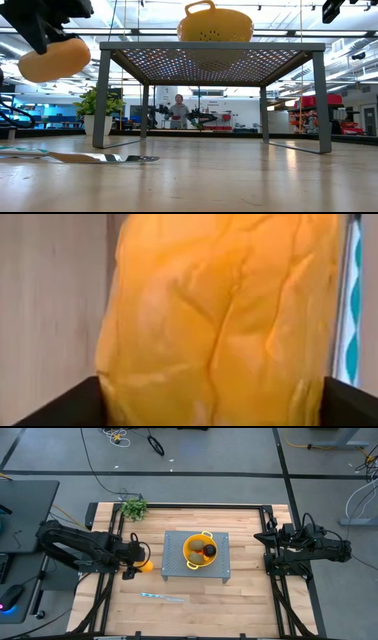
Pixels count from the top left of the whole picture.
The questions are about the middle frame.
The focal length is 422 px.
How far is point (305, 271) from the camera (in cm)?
8.4
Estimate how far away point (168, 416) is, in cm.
8.6
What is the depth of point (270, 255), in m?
0.08
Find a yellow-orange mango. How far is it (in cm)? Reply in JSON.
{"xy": [213, 335], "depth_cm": 8.3}
